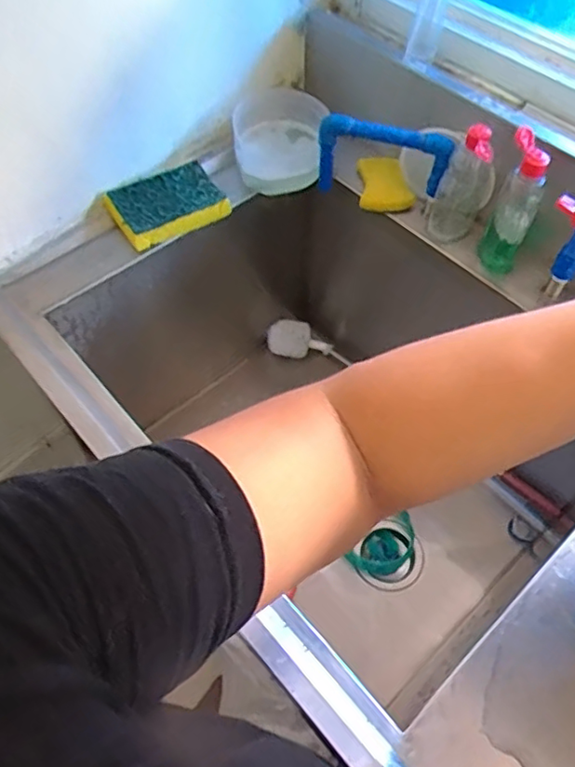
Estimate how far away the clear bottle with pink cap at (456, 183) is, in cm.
76.7
